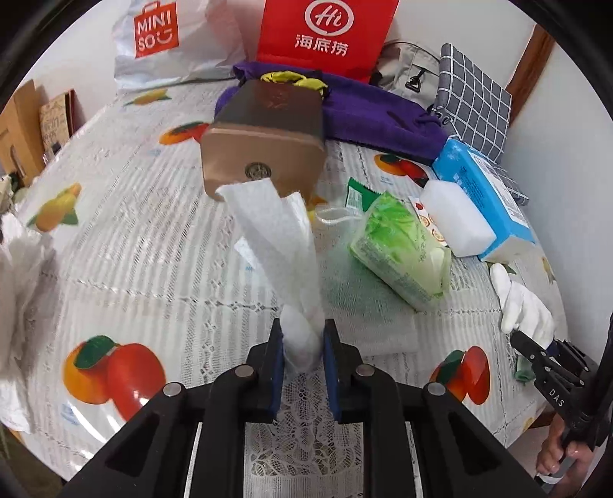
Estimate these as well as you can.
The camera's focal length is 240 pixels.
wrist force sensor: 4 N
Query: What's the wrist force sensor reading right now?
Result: The wrist force sensor reads 4 N.
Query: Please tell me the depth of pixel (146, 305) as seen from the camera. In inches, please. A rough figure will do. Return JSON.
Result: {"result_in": 5}
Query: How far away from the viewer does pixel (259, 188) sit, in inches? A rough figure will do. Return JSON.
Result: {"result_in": 4}
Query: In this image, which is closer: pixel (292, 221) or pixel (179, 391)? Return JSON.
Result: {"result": "pixel (179, 391)"}
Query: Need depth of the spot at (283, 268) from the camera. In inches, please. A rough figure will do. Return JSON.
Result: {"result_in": 4}
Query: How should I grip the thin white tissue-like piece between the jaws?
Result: Pinch lightly so it doesn't tear.
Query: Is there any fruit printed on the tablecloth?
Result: Yes, there is.
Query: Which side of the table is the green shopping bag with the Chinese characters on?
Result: The shopping bag with Chinese characters is red, not green, and it's at the back of the table.
